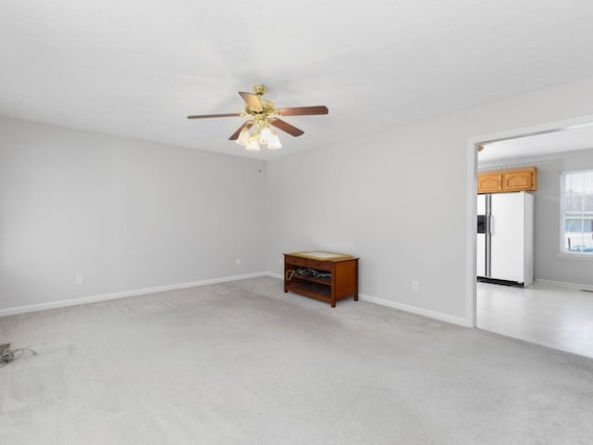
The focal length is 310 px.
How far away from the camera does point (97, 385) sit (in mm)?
2210

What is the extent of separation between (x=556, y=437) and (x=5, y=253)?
5.53 meters

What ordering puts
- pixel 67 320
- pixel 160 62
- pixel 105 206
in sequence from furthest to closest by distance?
pixel 105 206 > pixel 67 320 > pixel 160 62

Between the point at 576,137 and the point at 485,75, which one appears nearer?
the point at 485,75

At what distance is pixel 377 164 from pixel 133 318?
3806 millimetres

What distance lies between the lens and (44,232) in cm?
403

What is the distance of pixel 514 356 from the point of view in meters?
2.79

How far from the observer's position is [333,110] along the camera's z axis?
3535mm

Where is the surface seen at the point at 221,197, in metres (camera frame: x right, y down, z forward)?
(-1.42, -0.46, 5.82)

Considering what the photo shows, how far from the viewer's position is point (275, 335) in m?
3.21

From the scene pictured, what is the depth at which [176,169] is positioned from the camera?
521 cm

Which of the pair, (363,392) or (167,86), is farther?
(167,86)

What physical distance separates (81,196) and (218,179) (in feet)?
7.19

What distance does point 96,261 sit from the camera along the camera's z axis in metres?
4.45

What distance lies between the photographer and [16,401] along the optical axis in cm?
201

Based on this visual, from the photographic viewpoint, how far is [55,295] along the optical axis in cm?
411

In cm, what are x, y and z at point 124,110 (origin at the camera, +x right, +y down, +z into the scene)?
(-198, -129, 351)

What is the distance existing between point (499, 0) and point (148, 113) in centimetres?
343

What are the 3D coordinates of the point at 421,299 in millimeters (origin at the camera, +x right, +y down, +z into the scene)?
(1577, 973, 3970)

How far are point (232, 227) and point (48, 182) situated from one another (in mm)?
2896

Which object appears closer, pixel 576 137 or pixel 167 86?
pixel 167 86

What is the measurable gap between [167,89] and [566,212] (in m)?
6.98

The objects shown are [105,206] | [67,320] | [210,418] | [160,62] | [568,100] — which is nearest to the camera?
[210,418]
